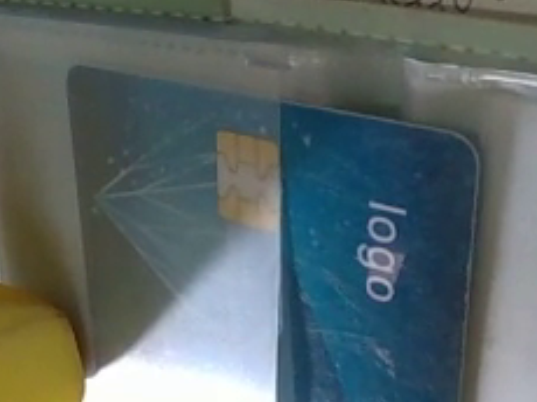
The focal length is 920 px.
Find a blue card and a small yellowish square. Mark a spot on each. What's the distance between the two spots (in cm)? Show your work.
Blue card: at (377, 192), depth ≈ 9.5 cm
Small yellowish square: at (248, 157), depth ≈ 10.3 cm
Offset across the image ≈ 1.4 cm
Depth offset = 10.3 − 9.5 = 0.8 cm
Distance = √(offset across the image² + depth offset²) = √(1.4² + 0.8²) = 1.6 cm
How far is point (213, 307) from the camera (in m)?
0.11
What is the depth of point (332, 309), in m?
0.10
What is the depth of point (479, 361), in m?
0.10
